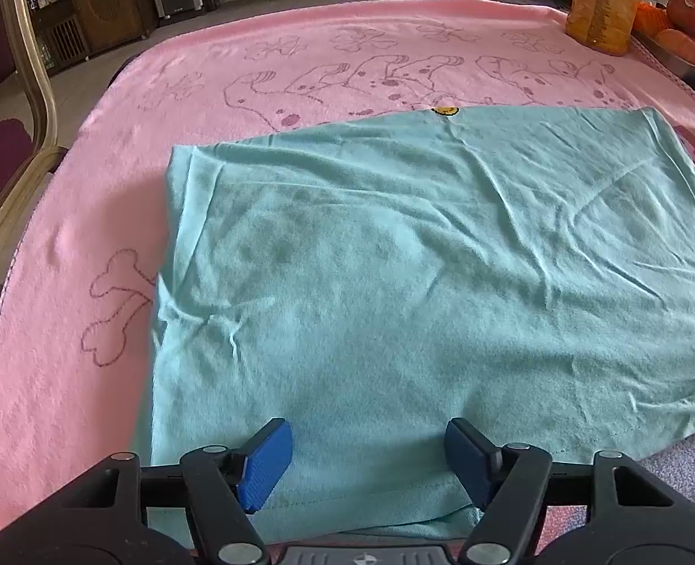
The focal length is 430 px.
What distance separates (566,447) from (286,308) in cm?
13.1

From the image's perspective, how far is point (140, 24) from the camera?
66.07 inches

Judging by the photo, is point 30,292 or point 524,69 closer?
point 30,292

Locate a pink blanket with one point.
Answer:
(79, 247)

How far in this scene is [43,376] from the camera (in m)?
0.184

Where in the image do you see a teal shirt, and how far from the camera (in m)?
(421, 270), 0.194 m

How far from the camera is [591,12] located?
37.8 cm

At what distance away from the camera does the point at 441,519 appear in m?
0.128

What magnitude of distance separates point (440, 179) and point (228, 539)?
21.5 cm

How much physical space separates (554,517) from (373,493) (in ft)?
0.227

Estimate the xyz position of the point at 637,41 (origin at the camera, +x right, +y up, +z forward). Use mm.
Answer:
(373, 336, 397)

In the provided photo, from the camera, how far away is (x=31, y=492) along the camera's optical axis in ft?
0.473

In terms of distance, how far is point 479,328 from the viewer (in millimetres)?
175

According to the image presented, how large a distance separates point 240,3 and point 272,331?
236.2cm

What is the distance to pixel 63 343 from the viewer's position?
196 millimetres

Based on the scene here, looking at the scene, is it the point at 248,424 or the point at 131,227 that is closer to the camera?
the point at 248,424

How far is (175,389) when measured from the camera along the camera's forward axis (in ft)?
0.530

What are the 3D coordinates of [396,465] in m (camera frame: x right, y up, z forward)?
(0.017, -0.066, 0.143)

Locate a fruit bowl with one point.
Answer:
(694, 25)

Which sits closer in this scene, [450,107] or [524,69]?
[450,107]
